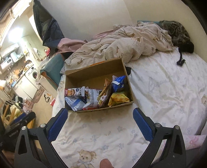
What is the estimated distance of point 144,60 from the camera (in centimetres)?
47.4

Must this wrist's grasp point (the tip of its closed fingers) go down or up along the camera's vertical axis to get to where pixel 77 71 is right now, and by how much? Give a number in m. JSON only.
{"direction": "up", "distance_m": 0.104}

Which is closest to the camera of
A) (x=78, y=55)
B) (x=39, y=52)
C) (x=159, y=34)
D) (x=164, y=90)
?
(x=164, y=90)

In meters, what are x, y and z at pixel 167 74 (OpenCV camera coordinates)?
(0.355, -0.063, 0.310)

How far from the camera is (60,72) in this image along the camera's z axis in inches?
30.66

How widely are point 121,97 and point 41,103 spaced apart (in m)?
1.989

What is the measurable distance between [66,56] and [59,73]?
34.0 centimetres

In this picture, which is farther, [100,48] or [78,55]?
[78,55]

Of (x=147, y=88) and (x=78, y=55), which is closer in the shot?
(x=147, y=88)

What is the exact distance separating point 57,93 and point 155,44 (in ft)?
4.258

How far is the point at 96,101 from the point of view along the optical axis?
322mm

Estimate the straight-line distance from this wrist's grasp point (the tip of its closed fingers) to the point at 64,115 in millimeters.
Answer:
60

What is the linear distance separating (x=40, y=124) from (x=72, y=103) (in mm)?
1411

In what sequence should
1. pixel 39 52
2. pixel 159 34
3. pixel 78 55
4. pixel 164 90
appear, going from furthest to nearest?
pixel 39 52 → pixel 78 55 → pixel 159 34 → pixel 164 90

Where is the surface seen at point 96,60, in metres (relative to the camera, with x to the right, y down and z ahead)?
(-0.033, -0.206, 0.631)

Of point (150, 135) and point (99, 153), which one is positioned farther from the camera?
point (99, 153)

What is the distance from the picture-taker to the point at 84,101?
1.226ft

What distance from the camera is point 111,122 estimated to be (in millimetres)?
296

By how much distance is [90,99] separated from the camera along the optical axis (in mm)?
317

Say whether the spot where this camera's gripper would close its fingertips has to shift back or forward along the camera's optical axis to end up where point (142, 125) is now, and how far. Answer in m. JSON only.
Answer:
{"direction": "back", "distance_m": 0.052}

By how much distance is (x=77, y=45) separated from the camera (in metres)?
1.050

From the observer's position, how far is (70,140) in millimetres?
285

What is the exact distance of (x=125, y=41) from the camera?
0.471 meters

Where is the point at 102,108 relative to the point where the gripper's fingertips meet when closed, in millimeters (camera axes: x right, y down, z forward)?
(8, 47, 154)

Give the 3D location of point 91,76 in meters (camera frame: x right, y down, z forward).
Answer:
(-0.048, -0.050, 0.418)

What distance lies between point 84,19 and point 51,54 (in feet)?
3.352

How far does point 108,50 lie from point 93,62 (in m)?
0.165
